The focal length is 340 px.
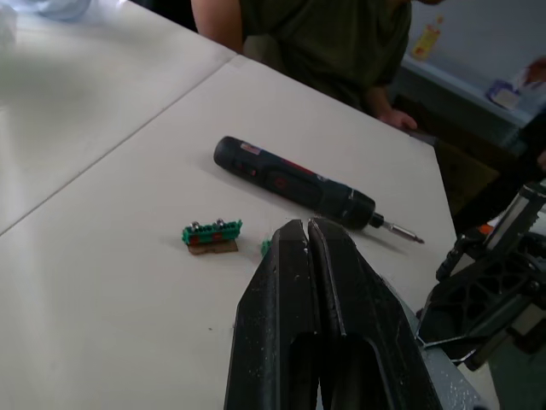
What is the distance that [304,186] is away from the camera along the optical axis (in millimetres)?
333

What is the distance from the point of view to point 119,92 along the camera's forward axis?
38.6 cm

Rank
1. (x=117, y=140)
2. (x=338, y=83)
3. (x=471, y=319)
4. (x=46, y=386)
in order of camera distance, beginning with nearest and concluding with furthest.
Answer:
1. (x=471, y=319)
2. (x=46, y=386)
3. (x=117, y=140)
4. (x=338, y=83)

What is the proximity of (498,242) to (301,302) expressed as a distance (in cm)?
15.7

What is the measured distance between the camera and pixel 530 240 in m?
0.174

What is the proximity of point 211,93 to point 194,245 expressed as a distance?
10.31 inches

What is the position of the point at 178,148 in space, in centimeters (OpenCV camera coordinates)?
(-10.0, -5.9, 35.3)

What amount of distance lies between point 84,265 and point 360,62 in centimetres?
81.6

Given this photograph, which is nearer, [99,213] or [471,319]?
[471,319]

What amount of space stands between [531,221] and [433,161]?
0.426 meters

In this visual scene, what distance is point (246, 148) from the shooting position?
337 millimetres

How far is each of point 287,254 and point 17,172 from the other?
28.6 centimetres

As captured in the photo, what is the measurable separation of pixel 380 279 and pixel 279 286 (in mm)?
20

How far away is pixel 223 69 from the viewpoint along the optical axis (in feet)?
1.761

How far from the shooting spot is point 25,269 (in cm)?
21.5

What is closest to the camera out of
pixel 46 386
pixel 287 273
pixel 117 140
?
pixel 287 273

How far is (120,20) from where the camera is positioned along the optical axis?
521 mm

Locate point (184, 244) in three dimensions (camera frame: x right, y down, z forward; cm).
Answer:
(-7.2, 3.3, 27.1)

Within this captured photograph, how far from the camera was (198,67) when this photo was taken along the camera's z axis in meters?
0.502

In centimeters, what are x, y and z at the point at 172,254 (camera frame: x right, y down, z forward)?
(-7.8, 3.9, 26.1)

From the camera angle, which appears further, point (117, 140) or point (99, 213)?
point (117, 140)

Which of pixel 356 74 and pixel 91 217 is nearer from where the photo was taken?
pixel 91 217

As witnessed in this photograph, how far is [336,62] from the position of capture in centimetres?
81.7
